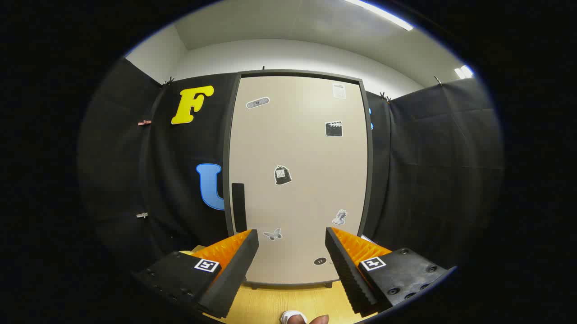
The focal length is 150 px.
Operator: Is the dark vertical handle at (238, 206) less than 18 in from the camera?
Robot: yes
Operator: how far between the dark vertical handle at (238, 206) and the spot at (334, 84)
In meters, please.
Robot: 0.423
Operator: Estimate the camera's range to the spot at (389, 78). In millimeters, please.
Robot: 1025
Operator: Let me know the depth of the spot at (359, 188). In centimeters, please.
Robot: 33.4
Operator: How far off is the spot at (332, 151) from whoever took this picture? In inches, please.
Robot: 12.8
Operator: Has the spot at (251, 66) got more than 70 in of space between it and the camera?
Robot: no
